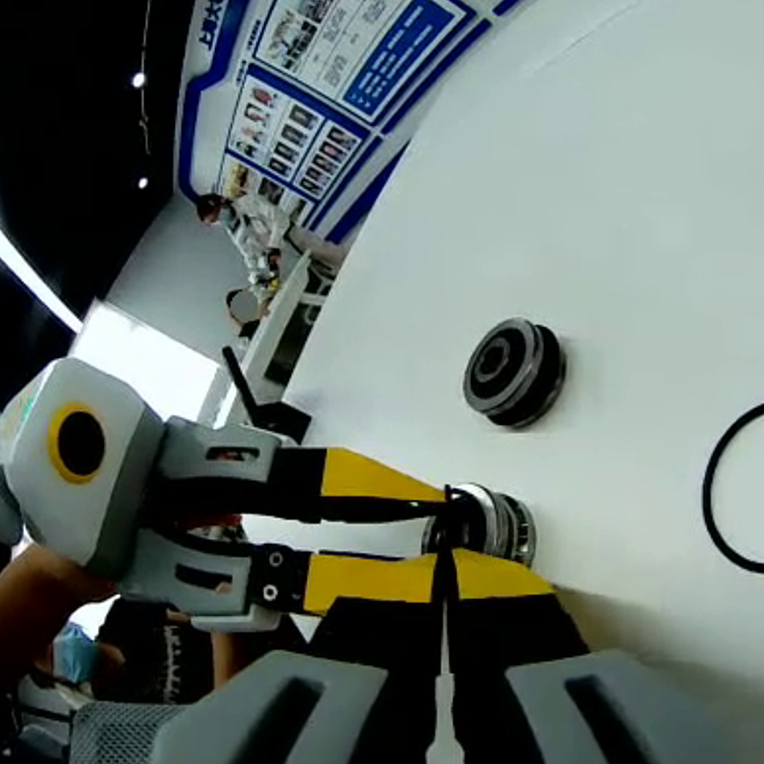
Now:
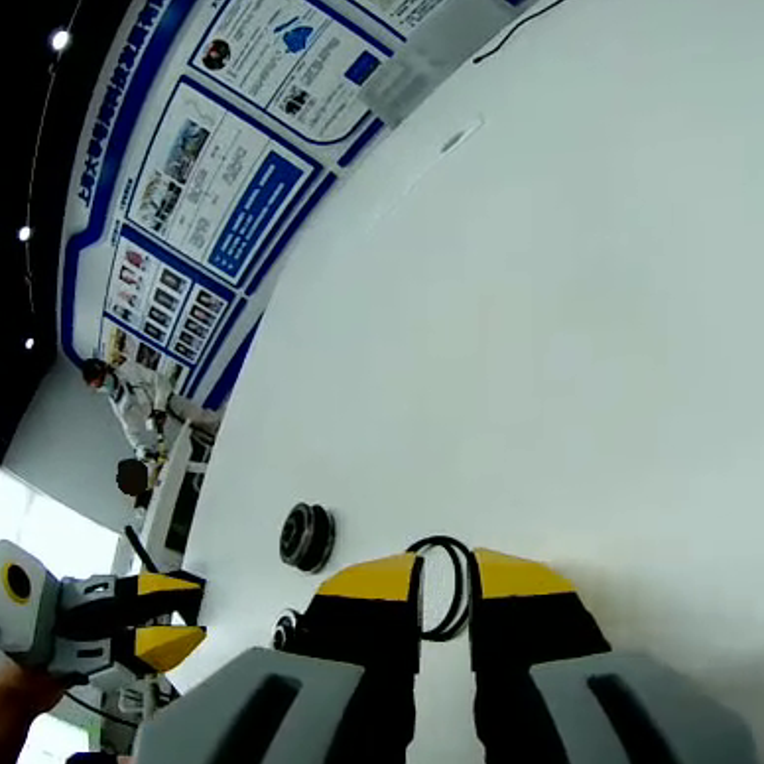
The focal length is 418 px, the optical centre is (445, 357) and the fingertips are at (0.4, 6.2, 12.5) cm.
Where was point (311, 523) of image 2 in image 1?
[538, 353]
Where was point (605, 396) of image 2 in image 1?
out of view
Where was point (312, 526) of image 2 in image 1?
[538, 358]
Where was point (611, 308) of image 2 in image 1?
out of view
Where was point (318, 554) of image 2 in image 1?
[536, 401]
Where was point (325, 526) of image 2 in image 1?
[554, 363]
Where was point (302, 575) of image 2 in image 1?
[498, 431]
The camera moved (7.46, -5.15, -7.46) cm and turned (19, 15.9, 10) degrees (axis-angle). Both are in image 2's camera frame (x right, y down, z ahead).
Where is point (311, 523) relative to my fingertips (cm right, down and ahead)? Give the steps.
Match in image 1: (538, 353)
Lens distortion: too large to triangulate
Depth by eye ≈ 22.2 cm
Right of the camera ≈ -7.8 cm
Down from the camera ≈ 9.7 cm
Offset = (right, down, depth) − fingertips = (-7.8, 9.7, 22.2) − (0.4, 6.2, 12.5) = (-8.2, 3.5, 9.7) cm
If I closed now, would that point be between the fingertips? no
